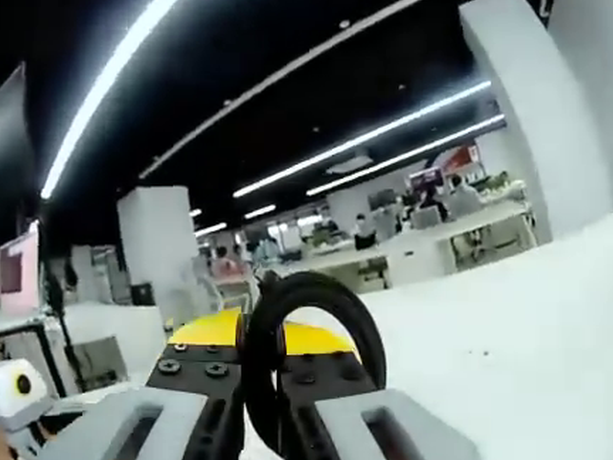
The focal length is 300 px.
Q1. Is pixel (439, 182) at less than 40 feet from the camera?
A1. yep

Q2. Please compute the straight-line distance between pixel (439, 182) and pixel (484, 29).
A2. 9.5 feet

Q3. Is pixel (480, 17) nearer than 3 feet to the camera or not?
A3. nope

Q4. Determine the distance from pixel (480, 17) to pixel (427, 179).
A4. 9.7 feet

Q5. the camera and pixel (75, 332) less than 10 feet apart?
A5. yep

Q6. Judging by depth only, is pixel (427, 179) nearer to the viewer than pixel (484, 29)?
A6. nope

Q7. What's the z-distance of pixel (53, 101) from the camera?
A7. 6.6 feet

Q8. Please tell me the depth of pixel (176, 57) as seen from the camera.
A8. 7.3 feet

